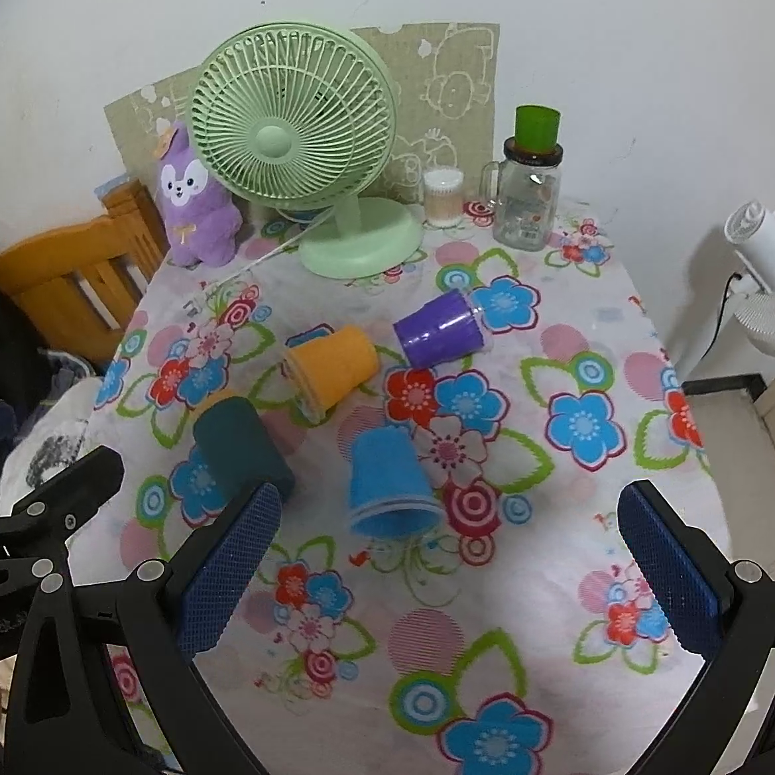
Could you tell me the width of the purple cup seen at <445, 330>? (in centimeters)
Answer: 8.0
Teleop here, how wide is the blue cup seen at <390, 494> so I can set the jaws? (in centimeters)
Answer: 5.8
